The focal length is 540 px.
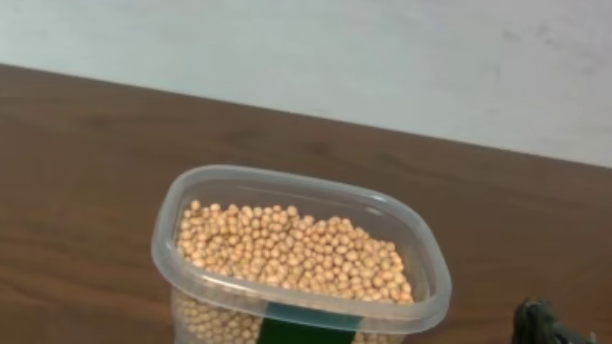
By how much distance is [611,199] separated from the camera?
0.595 meters

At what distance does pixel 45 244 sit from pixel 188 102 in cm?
27.8

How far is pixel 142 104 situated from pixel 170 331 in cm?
31.9

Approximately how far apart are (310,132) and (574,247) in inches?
10.48

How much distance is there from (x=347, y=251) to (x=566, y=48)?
430 millimetres

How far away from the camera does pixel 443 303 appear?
0.274 metres

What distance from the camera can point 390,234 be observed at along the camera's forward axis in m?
0.345

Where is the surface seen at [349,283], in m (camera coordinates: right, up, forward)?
(0.023, -0.063, 0.306)

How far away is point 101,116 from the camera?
517 millimetres

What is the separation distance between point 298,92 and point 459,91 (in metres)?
0.183

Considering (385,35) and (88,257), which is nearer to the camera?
(88,257)

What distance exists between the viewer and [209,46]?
580 millimetres

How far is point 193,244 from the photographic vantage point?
11.34 inches

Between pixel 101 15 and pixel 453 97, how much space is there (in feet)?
1.327

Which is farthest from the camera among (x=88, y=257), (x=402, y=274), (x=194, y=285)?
(x=88, y=257)

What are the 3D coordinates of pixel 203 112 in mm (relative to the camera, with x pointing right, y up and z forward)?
(-112, 64, 569)

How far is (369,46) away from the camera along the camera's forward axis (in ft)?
1.969

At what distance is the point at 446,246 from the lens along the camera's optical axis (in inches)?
17.68

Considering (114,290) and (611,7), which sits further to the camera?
(611,7)

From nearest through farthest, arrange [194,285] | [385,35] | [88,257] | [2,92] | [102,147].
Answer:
1. [194,285]
2. [88,257]
3. [102,147]
4. [2,92]
5. [385,35]

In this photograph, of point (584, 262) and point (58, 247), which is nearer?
point (58, 247)

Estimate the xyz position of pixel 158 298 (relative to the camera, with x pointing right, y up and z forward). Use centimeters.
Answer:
(-9.2, -7.9, 32.4)

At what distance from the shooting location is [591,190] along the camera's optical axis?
23.85 inches
